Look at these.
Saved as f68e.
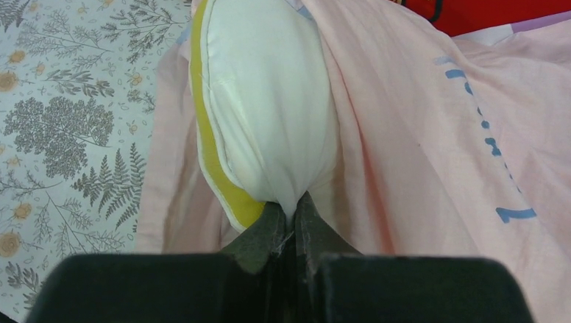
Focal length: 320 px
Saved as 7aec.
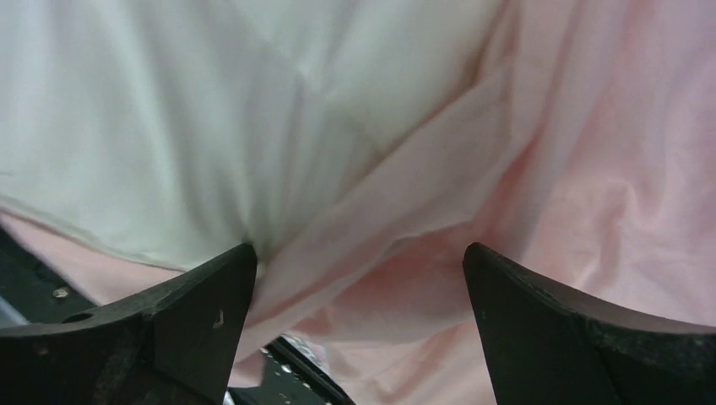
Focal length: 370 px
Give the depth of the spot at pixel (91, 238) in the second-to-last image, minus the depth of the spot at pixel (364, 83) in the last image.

22 cm.

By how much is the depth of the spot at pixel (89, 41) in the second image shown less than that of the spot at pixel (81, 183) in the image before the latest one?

24 cm.

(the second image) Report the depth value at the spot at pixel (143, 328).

7 cm.

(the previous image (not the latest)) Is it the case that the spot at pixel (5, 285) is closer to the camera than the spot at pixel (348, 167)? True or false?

False.

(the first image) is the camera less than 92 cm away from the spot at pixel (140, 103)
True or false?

True.

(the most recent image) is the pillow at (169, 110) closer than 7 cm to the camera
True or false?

False.

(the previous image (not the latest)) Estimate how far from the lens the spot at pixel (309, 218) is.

10 cm.

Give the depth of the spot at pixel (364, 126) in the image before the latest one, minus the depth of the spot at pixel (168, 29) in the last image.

3 cm.

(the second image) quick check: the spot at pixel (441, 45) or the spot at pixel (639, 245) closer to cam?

The spot at pixel (441, 45).

